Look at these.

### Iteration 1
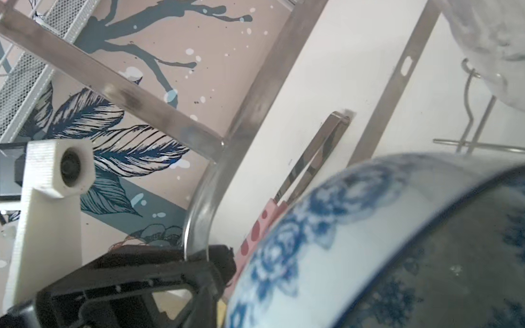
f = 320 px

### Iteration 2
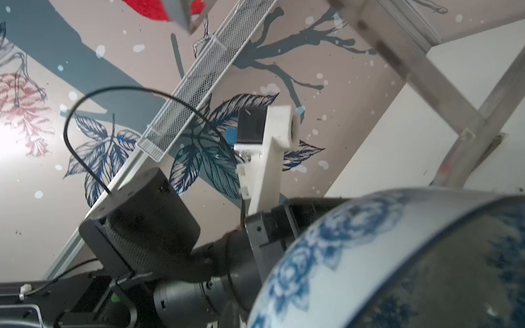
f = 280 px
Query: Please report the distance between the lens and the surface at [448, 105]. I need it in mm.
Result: Around 176 millimeters.
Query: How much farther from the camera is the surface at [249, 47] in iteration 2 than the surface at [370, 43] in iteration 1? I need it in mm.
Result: 223 millimeters.
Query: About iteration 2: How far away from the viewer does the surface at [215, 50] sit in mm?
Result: Around 548 millimeters.
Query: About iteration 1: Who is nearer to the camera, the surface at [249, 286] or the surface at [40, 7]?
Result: The surface at [249, 286].
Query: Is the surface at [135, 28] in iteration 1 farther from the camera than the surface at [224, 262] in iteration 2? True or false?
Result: True.
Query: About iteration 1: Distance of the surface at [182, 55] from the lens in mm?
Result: Around 581 millimeters.
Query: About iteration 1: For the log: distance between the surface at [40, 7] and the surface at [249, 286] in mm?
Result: Around 608 millimeters.
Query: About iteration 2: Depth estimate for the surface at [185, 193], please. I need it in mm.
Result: Around 631 millimeters.
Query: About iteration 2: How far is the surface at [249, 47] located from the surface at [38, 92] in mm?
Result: Around 445 millimeters.
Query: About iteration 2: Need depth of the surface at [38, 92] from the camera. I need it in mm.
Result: Around 547 millimeters.
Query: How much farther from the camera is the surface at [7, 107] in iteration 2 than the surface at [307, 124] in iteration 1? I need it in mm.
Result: 128 millimeters.
